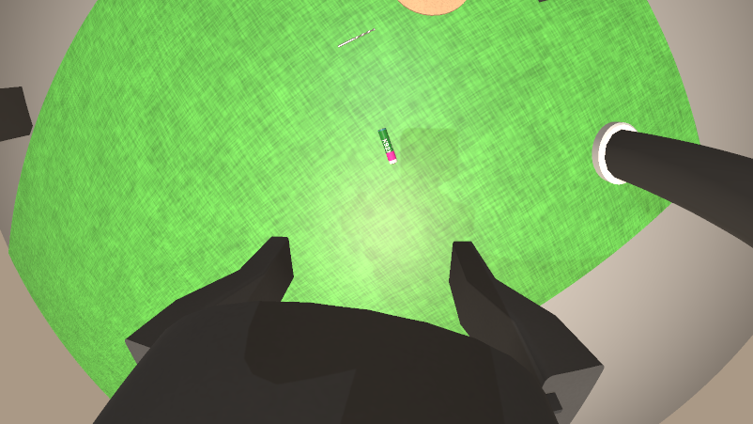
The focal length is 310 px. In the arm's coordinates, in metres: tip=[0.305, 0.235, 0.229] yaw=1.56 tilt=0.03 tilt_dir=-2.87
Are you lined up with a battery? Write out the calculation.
Battery: pixel (387, 146)
Where the gripper would land: (389, 160)
Error right in the picture ≈ -0.002 m
Error up in the picture ≈ 0.017 m
Picture right, in the arm's axes = (cos(yaw), sin(yaw)) = (cos(1.56), sin(1.56)) = (0.011, 1.000)
Picture up, in the arm's axes = (-sin(yaw), cos(yaw)) = (-1.000, 0.011)
Move = error right × picture right + error up × picture up = -0.002 × (0.011, 1.000) + 0.017 × (-1.000, 0.011) = (-0.017, -0.002) m
Goal = tip + move = (0.305, 0.235) + (-0.017, -0.002) = (0.288, 0.233) m
Distance to move = √((-0.017)² + (-0.002)²) = 0.017 m
Lined up (within 0.02 m)? 0.017 < 0.02, so yes
